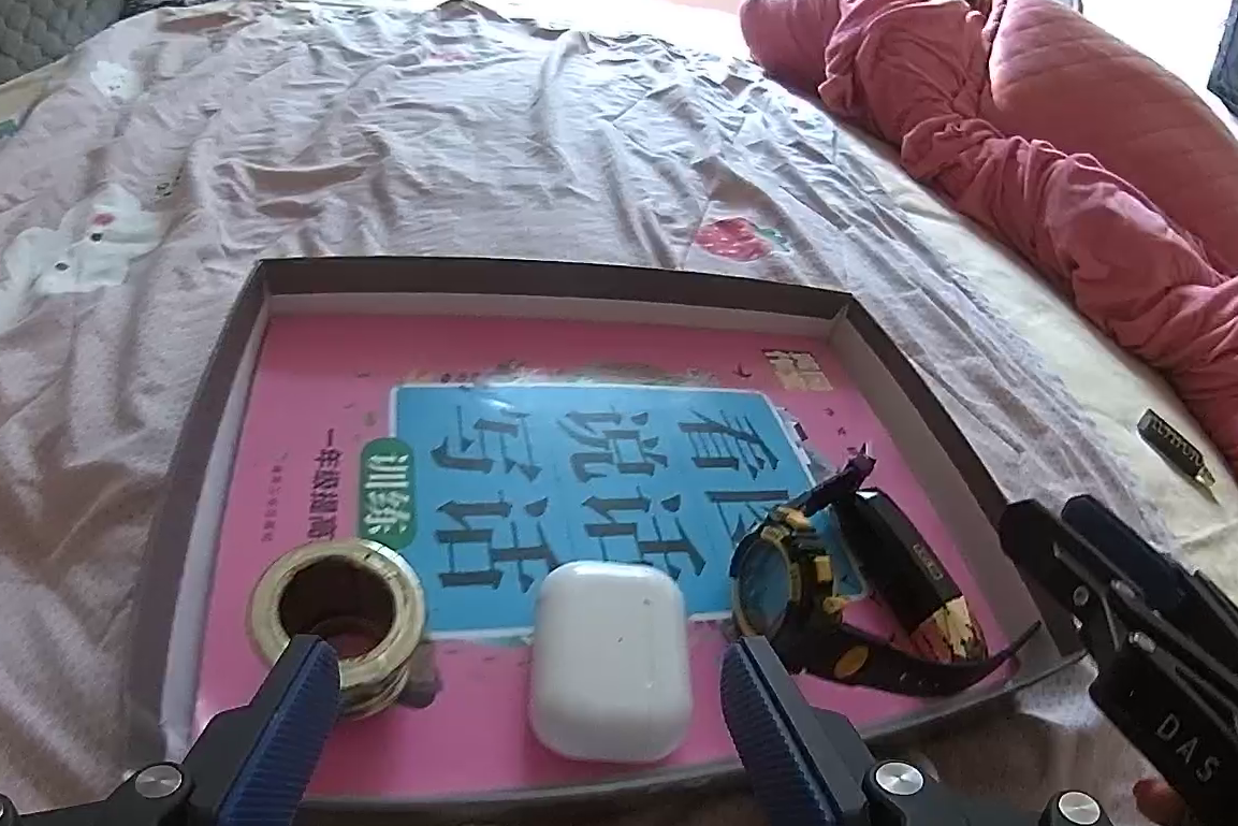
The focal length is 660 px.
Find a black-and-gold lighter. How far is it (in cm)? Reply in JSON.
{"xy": [912, 579], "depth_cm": 20.5}
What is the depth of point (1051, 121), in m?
0.576
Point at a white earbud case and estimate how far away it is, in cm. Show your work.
Position in the image: (610, 665)
Edge pixels: (529, 658), (689, 665)
Span in pixels = √((689 - 529)² + (665 - 658)²) = 160 px
Physical span ≈ 4.3 cm
Depth = focal length × physical span / span in pixels = 660 × 4.3 / 160 = 17.7 cm
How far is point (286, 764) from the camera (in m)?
0.086
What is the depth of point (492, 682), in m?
0.182
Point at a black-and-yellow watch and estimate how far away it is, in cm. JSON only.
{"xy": [788, 595], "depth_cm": 17.5}
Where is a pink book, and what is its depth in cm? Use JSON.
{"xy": [332, 402], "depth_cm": 25.1}
